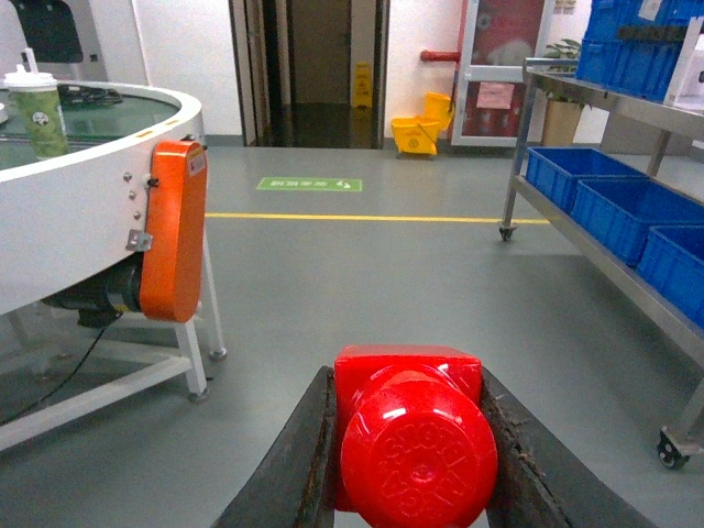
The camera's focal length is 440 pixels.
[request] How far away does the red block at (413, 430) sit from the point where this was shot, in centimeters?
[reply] 7.1 cm
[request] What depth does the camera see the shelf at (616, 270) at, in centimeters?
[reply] 150.2 cm
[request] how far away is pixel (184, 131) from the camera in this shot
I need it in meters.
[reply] 1.222 m
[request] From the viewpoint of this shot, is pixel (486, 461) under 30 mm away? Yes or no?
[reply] no
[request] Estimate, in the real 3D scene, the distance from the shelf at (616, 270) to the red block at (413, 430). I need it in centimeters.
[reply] 167.7 cm
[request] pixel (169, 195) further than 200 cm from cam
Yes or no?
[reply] no
